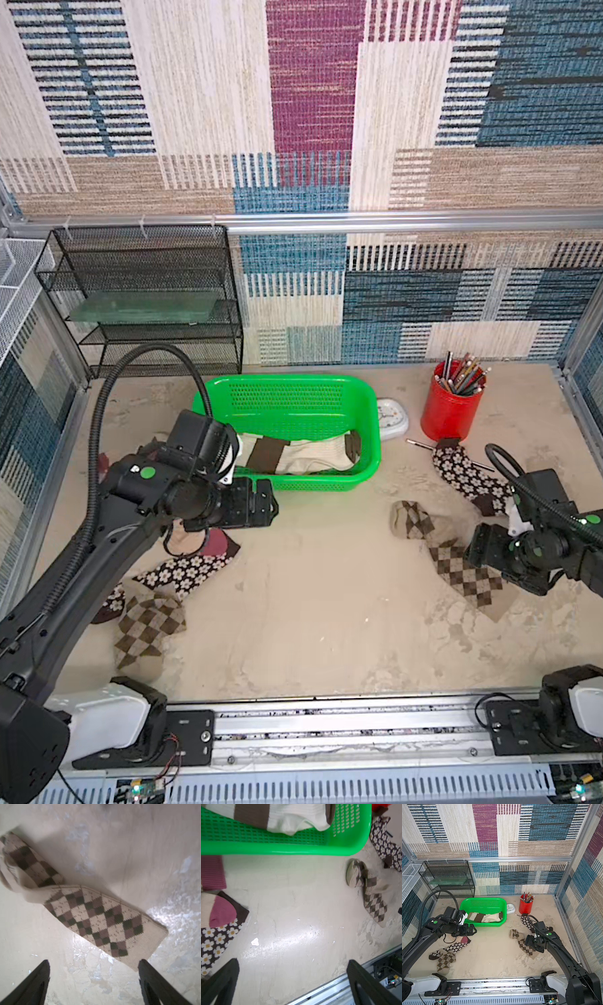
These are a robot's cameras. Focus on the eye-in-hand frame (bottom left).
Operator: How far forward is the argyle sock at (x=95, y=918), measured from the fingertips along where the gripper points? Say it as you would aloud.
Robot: Three inches.
